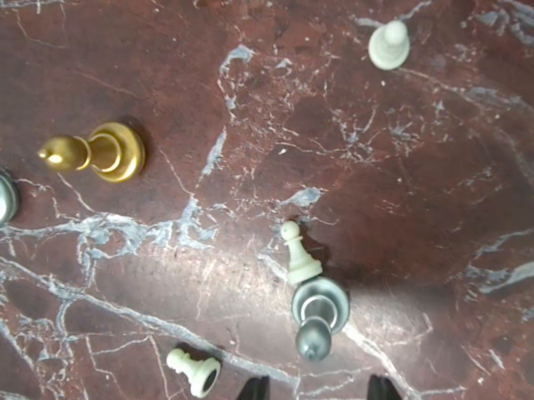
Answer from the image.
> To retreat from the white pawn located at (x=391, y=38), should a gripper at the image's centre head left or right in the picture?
left
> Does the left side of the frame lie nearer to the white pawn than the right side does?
no
